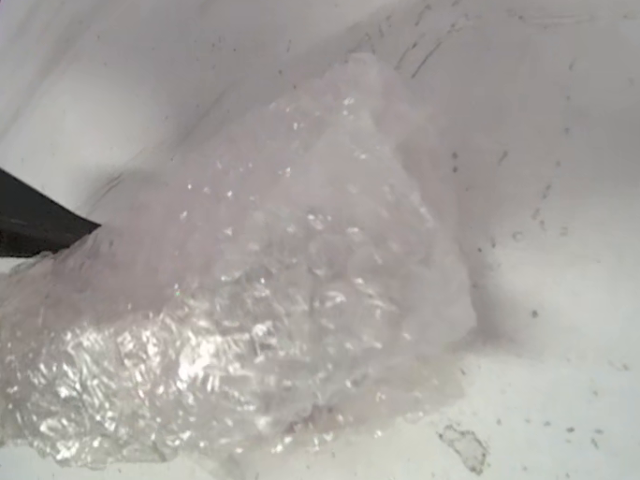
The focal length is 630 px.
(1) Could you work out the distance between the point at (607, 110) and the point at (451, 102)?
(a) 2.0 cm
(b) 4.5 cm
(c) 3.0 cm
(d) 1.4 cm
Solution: (b) 4.5 cm
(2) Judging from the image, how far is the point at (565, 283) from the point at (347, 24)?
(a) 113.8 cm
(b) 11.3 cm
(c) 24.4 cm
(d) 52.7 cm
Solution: (b) 11.3 cm
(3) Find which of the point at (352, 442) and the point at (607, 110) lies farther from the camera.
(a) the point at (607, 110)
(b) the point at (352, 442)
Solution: (b) the point at (352, 442)
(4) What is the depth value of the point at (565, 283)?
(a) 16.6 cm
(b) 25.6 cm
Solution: (a) 16.6 cm
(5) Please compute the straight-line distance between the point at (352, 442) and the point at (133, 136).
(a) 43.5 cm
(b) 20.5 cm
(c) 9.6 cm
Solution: (b) 20.5 cm
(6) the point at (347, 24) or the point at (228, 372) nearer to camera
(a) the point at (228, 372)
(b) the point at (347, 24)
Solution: (a) the point at (228, 372)
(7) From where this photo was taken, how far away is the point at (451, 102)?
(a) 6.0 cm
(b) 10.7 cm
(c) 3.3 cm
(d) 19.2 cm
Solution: (d) 19.2 cm
